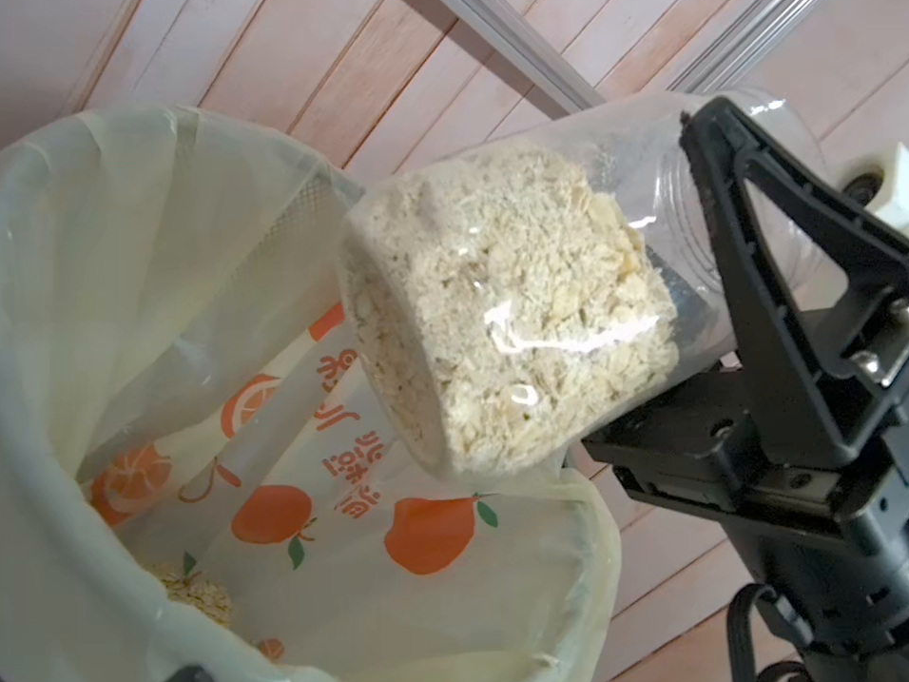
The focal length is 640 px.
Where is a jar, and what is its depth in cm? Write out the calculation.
Pixel: (533, 295)
Edge pixels: (506, 138), (601, 423)
Span in pixels = √((601 - 506)² + (423 - 138)²) = 300 px
True span ≈ 6.9 cm
Distance from the camera = focal length · true span / span in pixels = 640 · 6.9 / 300 = 14.7 cm
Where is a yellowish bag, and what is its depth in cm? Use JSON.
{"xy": [140, 342], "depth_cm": 30.1}
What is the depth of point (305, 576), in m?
0.38
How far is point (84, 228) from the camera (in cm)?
22.5
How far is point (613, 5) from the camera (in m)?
0.61
